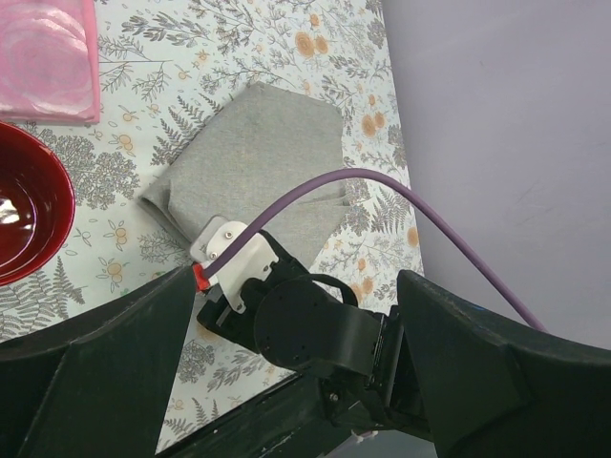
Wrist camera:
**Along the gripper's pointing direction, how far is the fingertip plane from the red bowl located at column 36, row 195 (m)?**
Something like 0.136 m.

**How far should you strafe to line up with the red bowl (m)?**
Approximately 0.215 m left.

